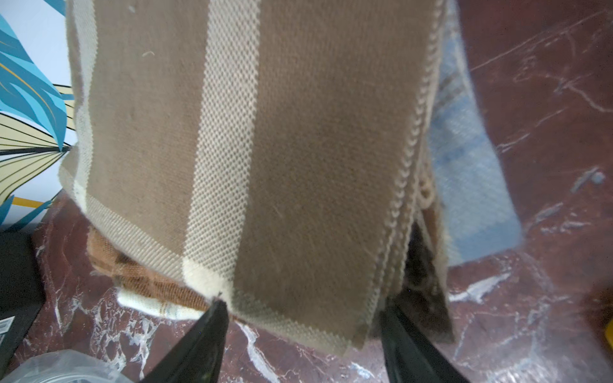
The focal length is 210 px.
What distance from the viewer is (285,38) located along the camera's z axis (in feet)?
0.23

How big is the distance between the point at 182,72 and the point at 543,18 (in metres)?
0.18

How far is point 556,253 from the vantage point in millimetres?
107

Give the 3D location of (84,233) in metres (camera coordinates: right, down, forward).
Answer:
(-0.314, 0.060, 0.310)

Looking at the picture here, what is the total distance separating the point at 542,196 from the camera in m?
0.11

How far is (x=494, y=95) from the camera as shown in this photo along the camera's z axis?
0.396ft

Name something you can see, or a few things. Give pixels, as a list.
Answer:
- pale blue cloth (470,186)
- orange-brown plaid (145,275)

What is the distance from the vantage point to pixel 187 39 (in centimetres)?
8.6

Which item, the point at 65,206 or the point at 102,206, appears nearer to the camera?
the point at 102,206

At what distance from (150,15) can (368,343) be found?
21.0cm

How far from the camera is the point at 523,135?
11.5 centimetres

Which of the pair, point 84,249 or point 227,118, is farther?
point 84,249

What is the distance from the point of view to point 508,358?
0.370ft

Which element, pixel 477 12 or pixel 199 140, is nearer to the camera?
pixel 199 140

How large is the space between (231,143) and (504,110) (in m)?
0.15

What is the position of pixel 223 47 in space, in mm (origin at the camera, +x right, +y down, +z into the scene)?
(-28, -48, 78)

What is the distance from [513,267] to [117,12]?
0.25 m

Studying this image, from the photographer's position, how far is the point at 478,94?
12.4 cm
